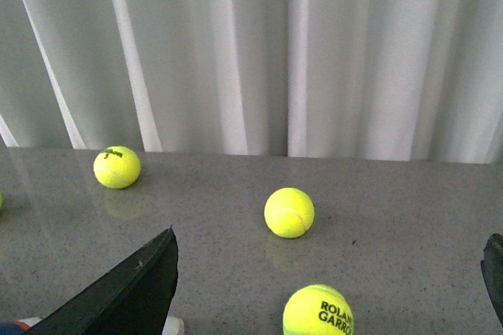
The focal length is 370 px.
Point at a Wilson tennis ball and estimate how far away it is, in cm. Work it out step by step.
Position in the image: (318, 324)
Edge pixels: (283, 323), (353, 323)
Apparent size = 353 - 283 = 70 px
Physical size ≈ 6.8 cm
Depth = focal length · physical size / apparent size = 370 · 6.8 / 70 = 35.9 cm
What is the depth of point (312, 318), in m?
0.335
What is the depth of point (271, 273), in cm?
45.5
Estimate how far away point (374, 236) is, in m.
0.517
